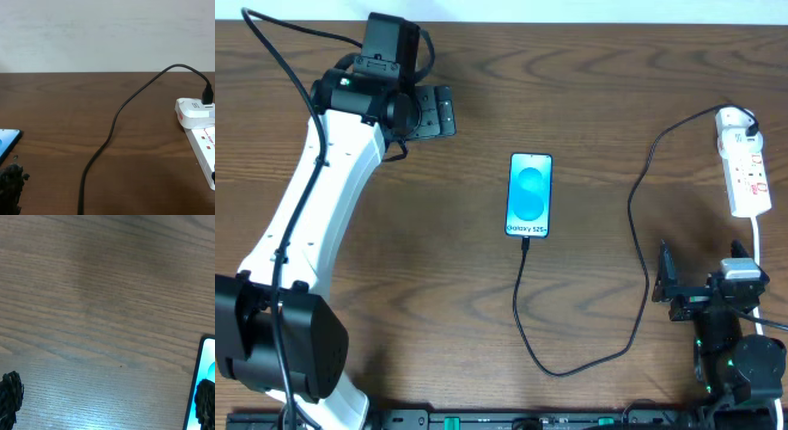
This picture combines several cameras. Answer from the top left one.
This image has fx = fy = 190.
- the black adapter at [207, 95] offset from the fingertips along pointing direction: 23 cm
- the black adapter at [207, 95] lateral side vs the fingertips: Right
